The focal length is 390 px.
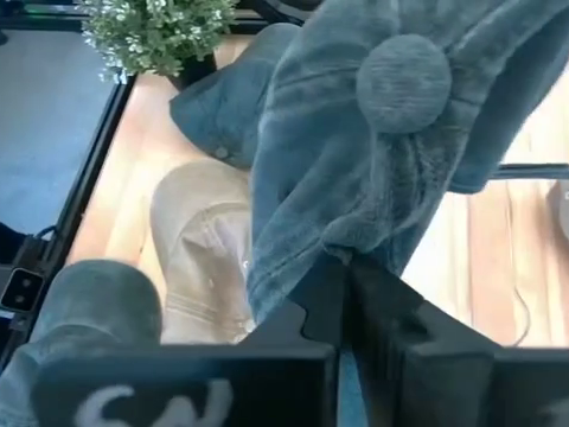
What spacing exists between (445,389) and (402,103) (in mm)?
75

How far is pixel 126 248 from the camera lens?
0.477m

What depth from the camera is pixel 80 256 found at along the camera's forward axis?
482mm

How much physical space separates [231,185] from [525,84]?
36.2 cm

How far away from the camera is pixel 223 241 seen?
0.408 m

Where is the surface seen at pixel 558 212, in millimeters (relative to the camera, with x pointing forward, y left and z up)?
(384, -287, 1)

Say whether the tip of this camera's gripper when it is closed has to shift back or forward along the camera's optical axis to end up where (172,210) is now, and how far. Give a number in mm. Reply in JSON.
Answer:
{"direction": "forward", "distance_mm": 323}

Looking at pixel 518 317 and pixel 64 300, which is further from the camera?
pixel 64 300

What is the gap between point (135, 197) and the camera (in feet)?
1.656

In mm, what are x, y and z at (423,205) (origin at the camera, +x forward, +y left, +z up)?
(105, -39, 2)

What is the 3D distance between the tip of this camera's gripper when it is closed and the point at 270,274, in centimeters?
2.6

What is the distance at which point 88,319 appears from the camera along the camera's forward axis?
0.401 m

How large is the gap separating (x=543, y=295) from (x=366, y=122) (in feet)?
1.275

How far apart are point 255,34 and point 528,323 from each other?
527mm

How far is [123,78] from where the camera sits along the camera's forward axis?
58.5 centimetres

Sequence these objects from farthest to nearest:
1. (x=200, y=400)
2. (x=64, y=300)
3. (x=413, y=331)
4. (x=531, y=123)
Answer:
(x=531, y=123)
(x=64, y=300)
(x=413, y=331)
(x=200, y=400)

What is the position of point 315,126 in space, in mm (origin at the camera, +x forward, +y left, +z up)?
(117, -10, 27)

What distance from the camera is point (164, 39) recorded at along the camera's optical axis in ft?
1.326

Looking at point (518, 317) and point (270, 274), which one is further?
point (518, 317)

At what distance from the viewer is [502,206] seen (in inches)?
16.92

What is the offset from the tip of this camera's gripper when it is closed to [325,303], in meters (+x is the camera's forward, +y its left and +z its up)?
(-0.034, 0.009, 0.001)

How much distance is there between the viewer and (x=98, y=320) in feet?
1.315

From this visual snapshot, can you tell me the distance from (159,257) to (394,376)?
42.9 cm

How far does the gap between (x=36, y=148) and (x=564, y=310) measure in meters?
1.929

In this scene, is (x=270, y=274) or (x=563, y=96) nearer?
(x=270, y=274)

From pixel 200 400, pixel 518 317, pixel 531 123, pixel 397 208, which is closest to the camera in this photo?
pixel 200 400

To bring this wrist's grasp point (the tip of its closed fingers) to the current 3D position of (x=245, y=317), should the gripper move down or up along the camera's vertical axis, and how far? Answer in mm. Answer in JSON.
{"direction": "down", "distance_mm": 92}
